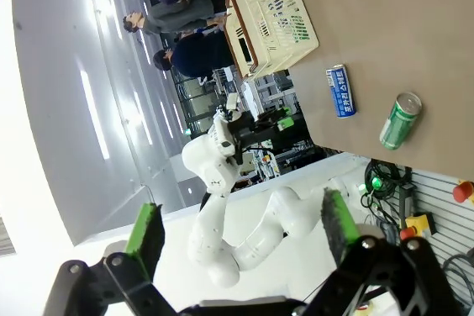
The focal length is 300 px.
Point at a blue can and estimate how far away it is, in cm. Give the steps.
Position in the image: (337, 76)
Edge pixels: (334, 66), (347, 116)
Apparent size = √((347 − 334)² + (116 − 66)²) = 52 px
Physical size ≈ 13.5 cm
Distance from the camera = focal length × physical size / apparent size = 300 × 13.5 / 52 = 77.9 cm
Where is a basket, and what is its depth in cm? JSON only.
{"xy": [268, 28], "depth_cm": 84.4}
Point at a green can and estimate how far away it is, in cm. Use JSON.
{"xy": [407, 109], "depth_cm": 50.8}
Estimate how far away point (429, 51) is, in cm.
43.7
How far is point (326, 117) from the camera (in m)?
1.03
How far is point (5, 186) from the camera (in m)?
1.79
